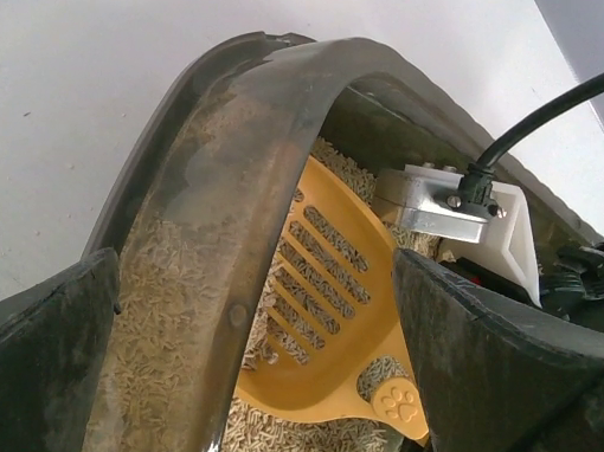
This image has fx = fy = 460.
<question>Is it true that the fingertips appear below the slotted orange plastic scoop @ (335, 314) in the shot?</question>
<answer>no</answer>
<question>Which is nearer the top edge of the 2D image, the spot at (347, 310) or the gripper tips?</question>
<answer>the gripper tips</answer>
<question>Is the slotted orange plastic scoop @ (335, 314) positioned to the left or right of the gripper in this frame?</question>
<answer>right</answer>
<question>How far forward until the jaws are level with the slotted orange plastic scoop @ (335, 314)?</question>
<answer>approximately 1.7 centimetres</answer>
